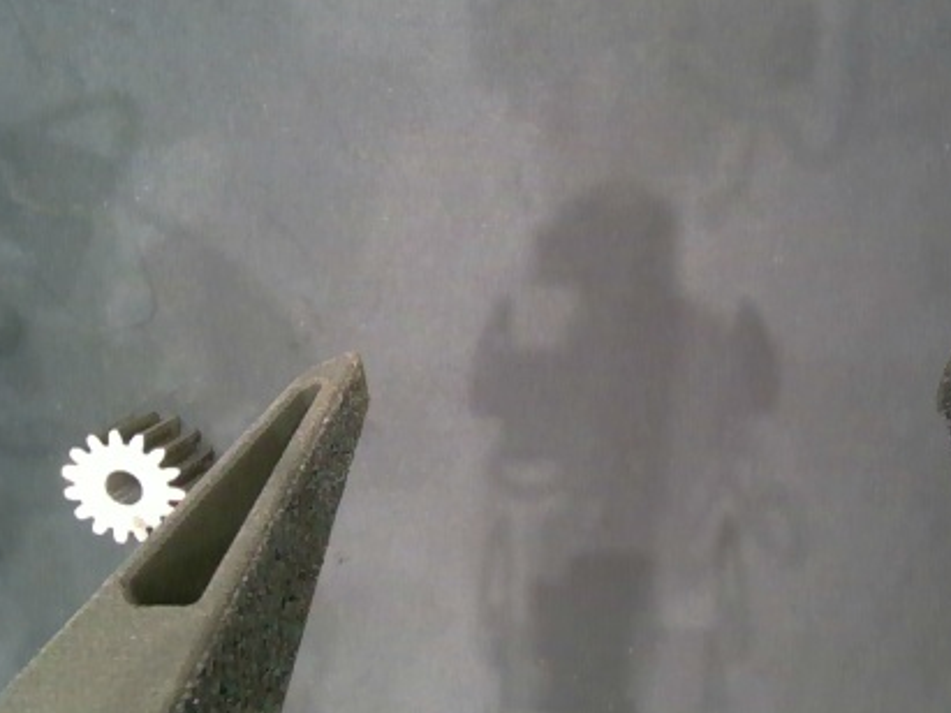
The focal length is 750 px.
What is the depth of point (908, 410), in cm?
33.6
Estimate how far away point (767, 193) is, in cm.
31.1
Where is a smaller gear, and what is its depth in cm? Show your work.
Pixel: (139, 464)
Edges: (83, 519), (179, 423)
Apparent span = √((179 - 83)² + (519 - 423)²) = 136 px
True span ≈ 5.6 cm
Depth = focal length × true span / apparent span = 750 × 5.6 / 136 = 30.9 cm
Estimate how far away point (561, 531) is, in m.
0.35
